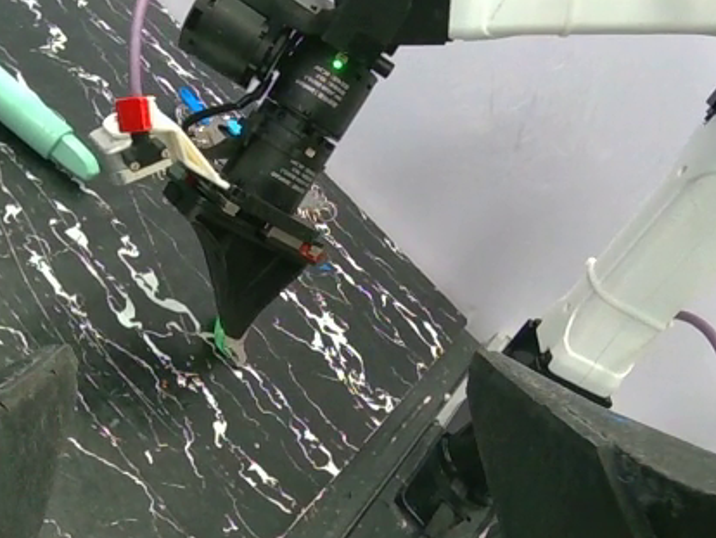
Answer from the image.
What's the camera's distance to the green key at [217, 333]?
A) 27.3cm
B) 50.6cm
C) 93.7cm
B

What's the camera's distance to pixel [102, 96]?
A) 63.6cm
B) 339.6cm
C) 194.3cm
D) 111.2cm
A

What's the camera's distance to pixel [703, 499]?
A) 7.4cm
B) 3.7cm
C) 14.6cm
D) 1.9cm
A

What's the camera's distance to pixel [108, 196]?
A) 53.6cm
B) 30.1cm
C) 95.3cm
A

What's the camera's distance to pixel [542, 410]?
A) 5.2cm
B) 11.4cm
B

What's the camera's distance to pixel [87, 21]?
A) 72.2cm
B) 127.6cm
A

